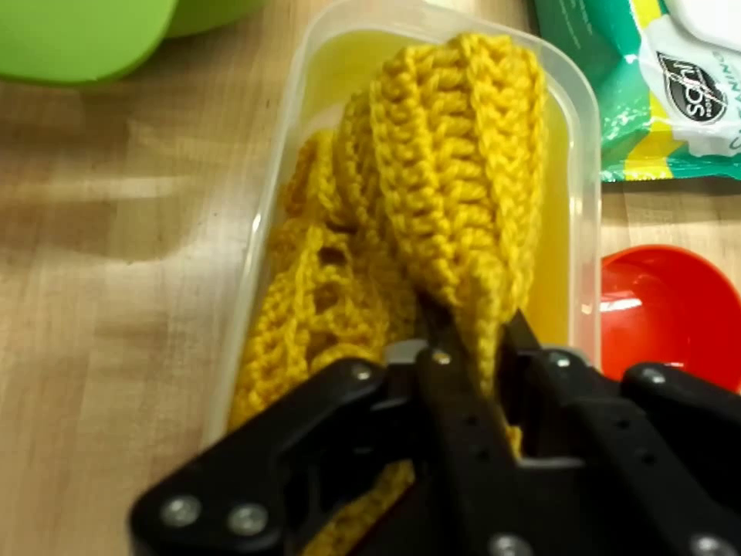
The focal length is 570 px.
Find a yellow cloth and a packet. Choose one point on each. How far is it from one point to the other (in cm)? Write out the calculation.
Yellow cloth: at (412, 190), depth ~ 15.2 cm
Packet: at (714, 110), depth ~ 25.1 cm
Gap in the image plane ~ 15.0 cm
Depth gap = 25.1 - 15.2 = 9.9 cm
Total distance = sqrt(gap in the image plane**2 + depth gap**2) = sqrt(15.0**2 + 9.9**2) = 18.0 cm
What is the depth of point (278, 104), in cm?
26.1
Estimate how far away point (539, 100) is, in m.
0.17
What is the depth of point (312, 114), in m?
0.24
